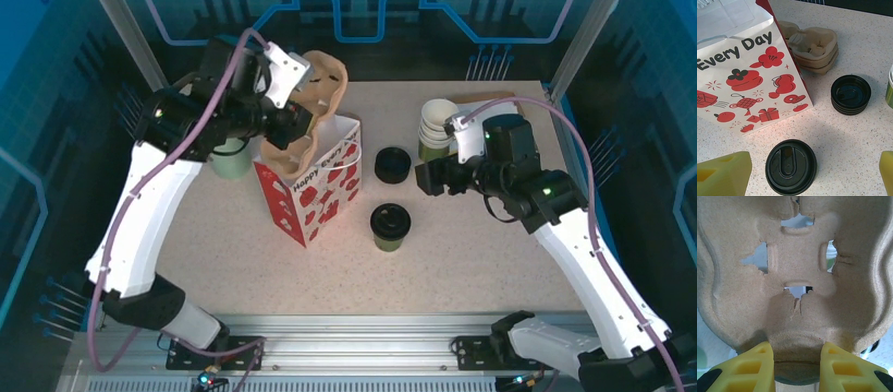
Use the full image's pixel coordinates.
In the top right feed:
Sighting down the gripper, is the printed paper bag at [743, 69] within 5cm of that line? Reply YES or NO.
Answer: NO.
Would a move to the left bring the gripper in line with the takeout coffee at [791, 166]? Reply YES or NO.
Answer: YES.
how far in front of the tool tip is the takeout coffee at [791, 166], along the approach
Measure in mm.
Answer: Approximately 116mm.
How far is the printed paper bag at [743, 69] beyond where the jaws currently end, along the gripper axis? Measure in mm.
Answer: About 175mm, forward only.
